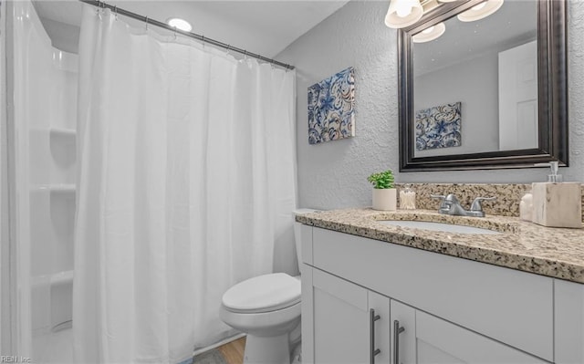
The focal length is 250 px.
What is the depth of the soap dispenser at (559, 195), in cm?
71.9
